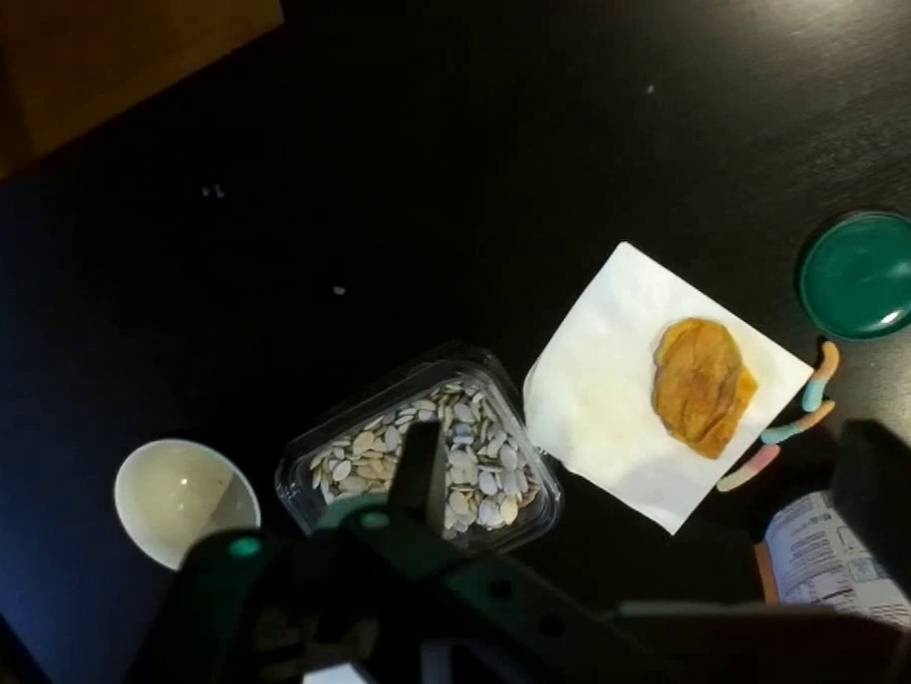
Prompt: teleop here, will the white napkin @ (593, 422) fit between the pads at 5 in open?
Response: no

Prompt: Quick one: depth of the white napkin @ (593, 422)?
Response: Measured from the camera, the white napkin @ (593, 422) is 550 mm away.

